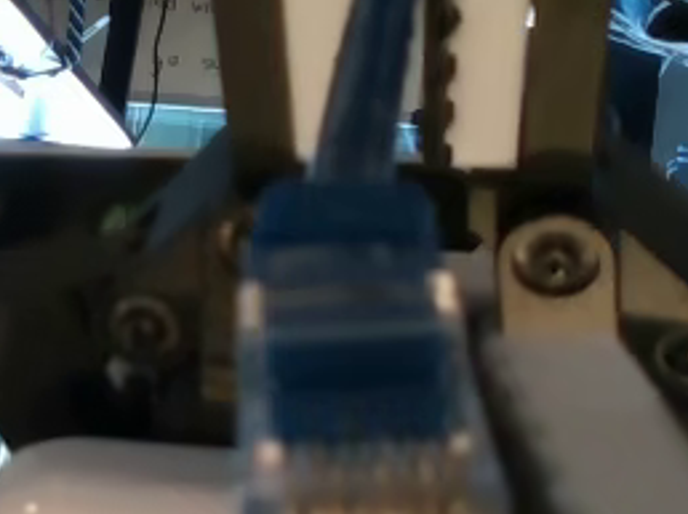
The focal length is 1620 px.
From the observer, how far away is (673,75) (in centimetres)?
267.5

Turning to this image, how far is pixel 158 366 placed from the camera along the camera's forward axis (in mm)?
141

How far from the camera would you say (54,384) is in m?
0.14

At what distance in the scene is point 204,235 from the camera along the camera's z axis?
139mm

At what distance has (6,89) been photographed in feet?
6.60

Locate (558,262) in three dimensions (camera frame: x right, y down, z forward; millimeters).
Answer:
(20, 1, 153)

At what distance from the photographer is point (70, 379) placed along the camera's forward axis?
143 millimetres

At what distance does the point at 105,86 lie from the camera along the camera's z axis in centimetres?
222.0

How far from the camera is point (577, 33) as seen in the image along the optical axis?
0.446 ft

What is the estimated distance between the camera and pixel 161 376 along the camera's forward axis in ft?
0.46
